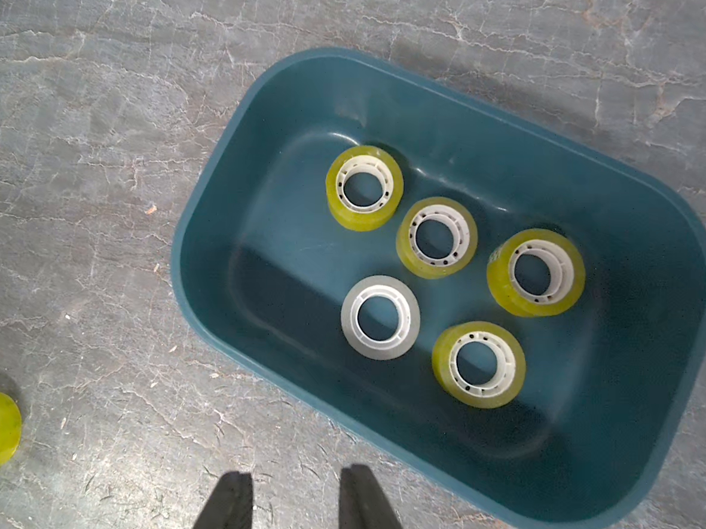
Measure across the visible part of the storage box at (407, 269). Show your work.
True size ≈ 25.2 cm
Endpoints: (201, 175), (688, 399)
Apparent size = √((688 - 201)² + (399 - 175)²) = 536 px
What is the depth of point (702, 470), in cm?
22.9
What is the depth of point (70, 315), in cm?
28.3
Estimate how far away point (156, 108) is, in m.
0.30
